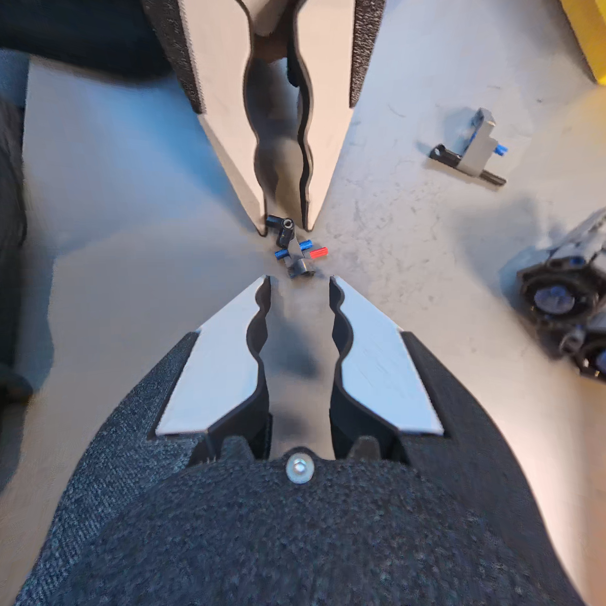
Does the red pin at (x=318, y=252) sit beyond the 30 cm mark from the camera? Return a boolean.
False

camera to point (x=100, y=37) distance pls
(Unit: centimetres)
Somewhere near 16.4 cm.

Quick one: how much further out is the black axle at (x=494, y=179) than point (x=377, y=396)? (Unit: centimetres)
About 10.2 cm further away.

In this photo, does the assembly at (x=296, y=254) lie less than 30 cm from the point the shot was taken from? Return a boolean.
True

